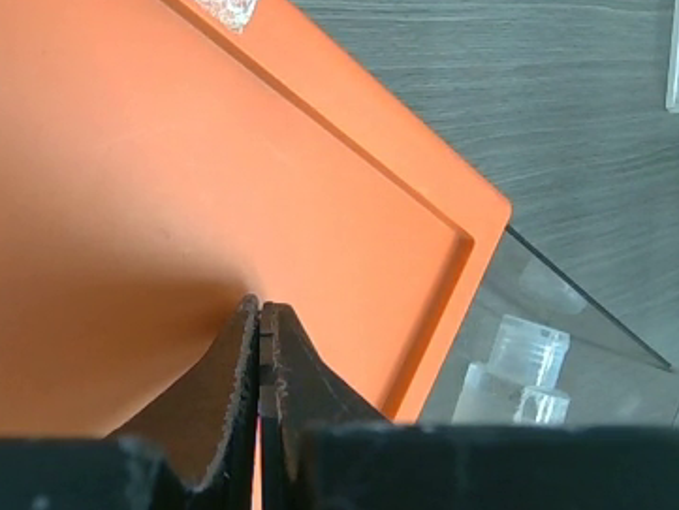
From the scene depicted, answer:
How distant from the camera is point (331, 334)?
0.18m

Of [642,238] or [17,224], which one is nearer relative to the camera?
[17,224]

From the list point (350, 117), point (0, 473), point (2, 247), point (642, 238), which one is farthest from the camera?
point (642, 238)

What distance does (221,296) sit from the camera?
0.484 ft

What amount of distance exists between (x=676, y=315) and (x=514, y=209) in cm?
25.5

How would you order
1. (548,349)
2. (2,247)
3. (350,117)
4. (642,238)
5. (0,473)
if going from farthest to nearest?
(642,238) → (548,349) → (350,117) → (2,247) → (0,473)

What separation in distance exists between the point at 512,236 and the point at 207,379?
14.10 inches

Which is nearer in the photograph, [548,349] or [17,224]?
[17,224]

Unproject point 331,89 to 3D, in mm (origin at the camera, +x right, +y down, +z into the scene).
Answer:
(-2, -33, 147)

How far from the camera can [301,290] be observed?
0.17 metres

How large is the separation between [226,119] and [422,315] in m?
0.09

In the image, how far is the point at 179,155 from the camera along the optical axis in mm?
131

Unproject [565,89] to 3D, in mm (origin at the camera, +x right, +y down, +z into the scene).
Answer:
(132, -98, 442)

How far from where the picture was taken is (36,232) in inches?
4.64

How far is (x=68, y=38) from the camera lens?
0.11 m

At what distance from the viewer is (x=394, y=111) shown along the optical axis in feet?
0.53

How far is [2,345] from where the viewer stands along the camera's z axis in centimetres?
12.0

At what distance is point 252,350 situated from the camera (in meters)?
0.12

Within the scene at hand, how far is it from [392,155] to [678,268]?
1.639 feet

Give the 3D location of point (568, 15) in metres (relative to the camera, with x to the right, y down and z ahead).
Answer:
(0.131, -0.137, 0.428)

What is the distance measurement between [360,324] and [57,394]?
0.08m

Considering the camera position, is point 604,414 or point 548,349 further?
point 604,414
